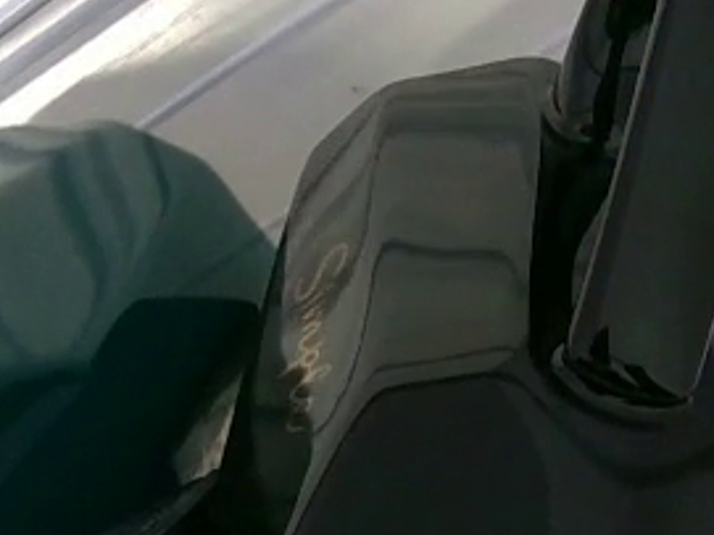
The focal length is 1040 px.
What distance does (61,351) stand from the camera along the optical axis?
14.3 centimetres

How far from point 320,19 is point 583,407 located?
139mm

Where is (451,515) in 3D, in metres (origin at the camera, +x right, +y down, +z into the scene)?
(0.009, 0.025, 0.104)

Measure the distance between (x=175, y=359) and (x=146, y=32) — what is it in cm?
9.6

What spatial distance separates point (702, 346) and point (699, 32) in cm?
3.2

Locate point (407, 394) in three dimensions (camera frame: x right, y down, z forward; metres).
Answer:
(0.005, 0.013, 0.110)

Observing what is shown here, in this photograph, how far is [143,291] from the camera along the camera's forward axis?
0.16 m

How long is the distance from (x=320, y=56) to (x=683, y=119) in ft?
0.44

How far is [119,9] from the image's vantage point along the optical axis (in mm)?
231

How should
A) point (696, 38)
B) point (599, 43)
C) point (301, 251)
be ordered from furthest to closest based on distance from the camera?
point (301, 251), point (599, 43), point (696, 38)

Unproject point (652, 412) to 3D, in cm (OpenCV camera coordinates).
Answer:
(3.2, 1.6, 10.9)

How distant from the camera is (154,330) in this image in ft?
0.52

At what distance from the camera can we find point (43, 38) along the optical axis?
0.23 meters

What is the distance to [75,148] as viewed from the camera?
0.19m

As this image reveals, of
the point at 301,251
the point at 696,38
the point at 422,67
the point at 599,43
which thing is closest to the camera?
the point at 696,38

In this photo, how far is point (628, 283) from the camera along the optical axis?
104 millimetres

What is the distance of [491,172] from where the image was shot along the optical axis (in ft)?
0.45

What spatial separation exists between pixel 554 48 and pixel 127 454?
12.7 cm

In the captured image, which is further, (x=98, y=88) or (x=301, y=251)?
(x=98, y=88)

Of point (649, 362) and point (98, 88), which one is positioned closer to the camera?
point (649, 362)

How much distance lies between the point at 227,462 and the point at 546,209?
0.05 meters

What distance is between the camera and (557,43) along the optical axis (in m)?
0.22

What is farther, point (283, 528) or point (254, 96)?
point (254, 96)
